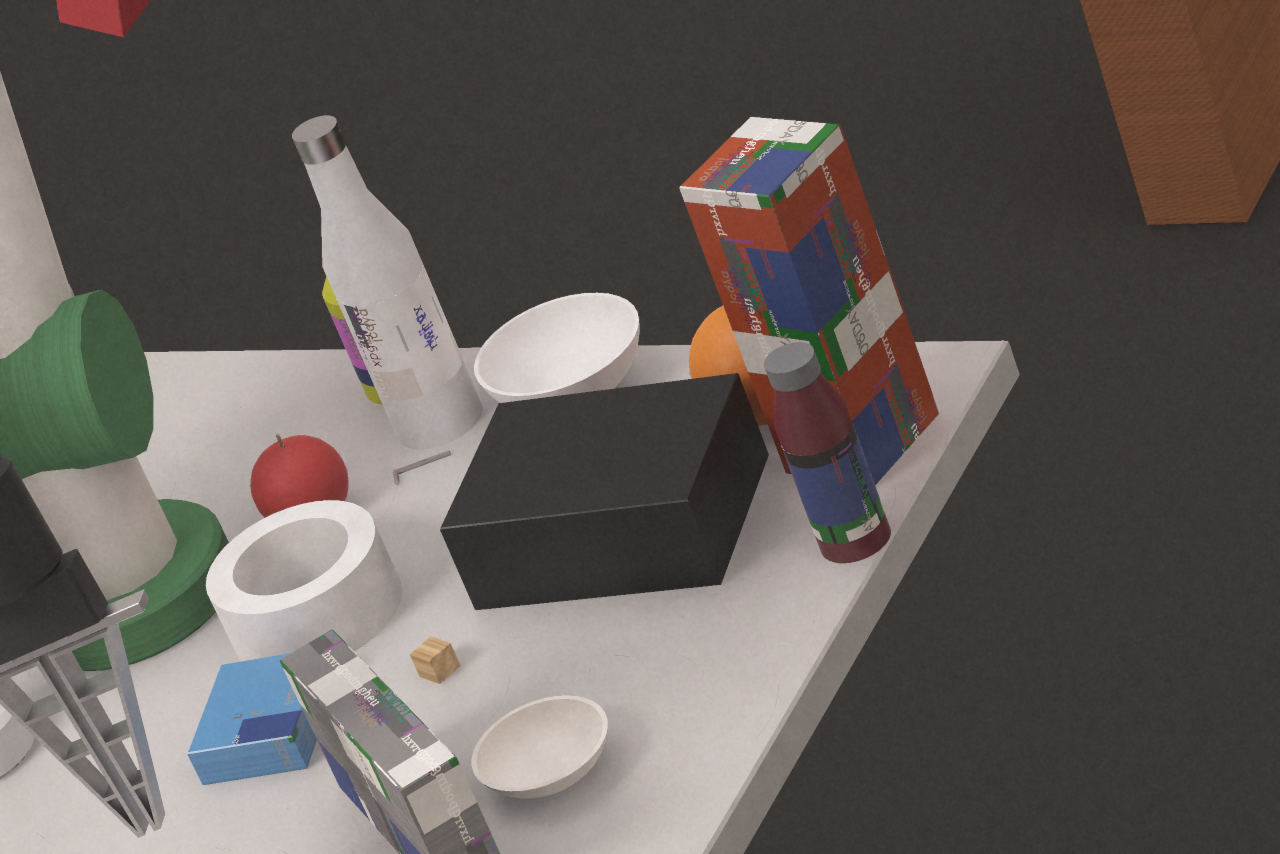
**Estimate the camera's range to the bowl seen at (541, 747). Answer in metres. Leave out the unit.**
2.18

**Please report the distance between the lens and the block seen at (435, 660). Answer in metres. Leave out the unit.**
2.27

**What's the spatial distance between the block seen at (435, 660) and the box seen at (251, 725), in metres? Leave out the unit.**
0.11

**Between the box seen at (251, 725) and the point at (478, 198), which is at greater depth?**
point at (478, 198)

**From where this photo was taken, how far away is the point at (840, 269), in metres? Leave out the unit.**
2.24

